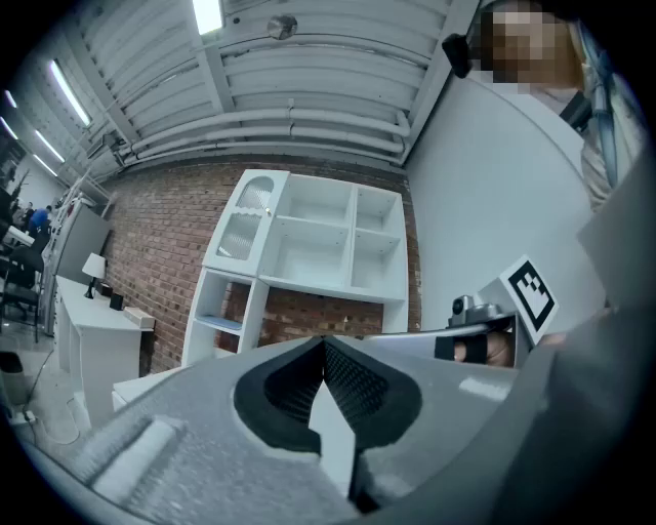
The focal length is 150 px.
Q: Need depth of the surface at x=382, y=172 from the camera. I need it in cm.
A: About 139.2cm.
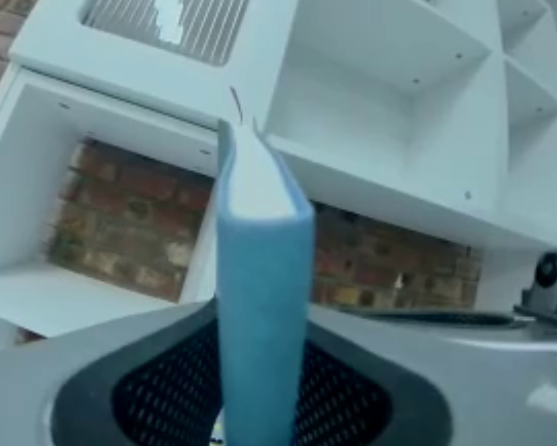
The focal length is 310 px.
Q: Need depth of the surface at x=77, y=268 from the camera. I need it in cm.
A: About 54.3cm.
